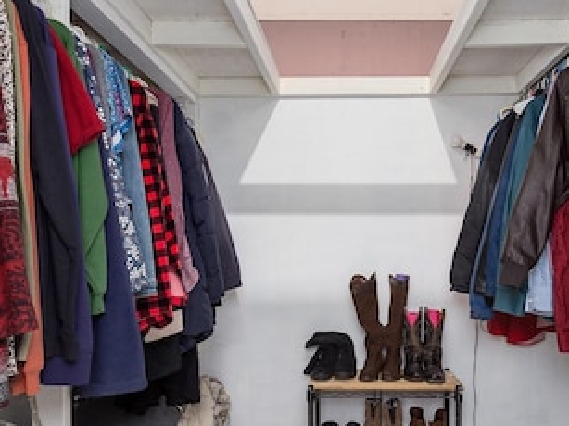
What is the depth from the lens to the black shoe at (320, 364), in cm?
254.7
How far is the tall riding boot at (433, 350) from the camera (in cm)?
253.1
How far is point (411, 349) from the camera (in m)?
2.521
